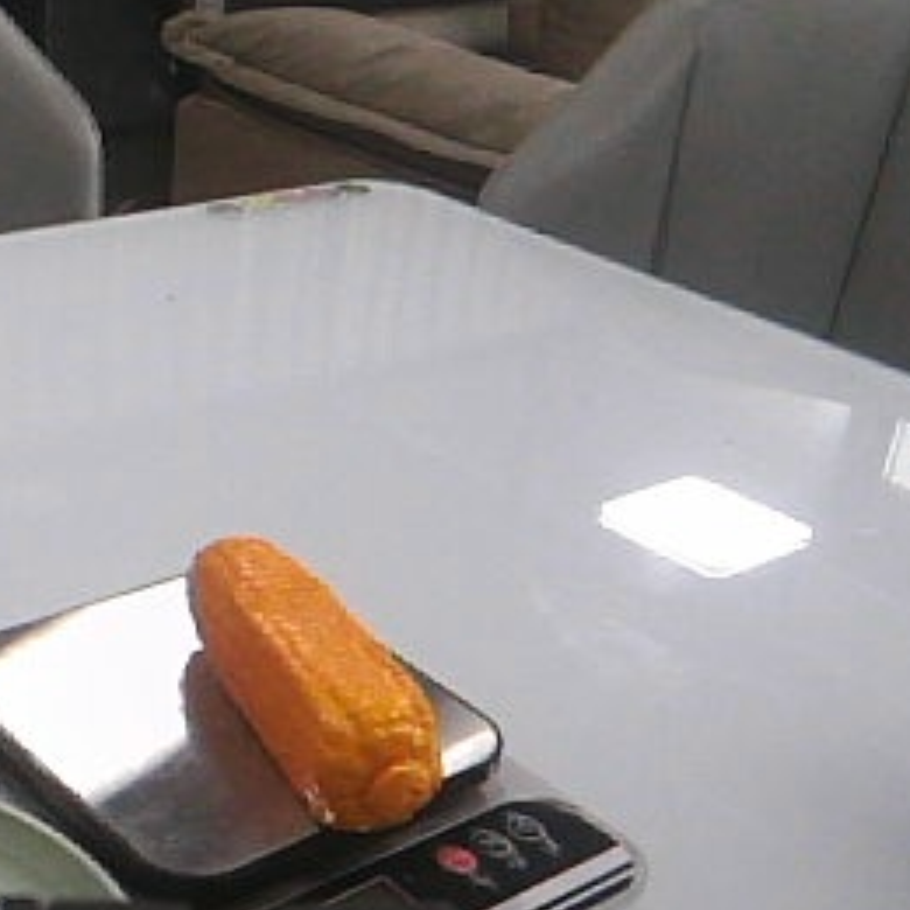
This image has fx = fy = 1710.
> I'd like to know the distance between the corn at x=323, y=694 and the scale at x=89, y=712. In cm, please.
It comes to 8.8 cm.
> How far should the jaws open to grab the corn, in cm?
Somewhere near 4.3 cm.
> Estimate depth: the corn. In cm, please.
About 47.5 cm.
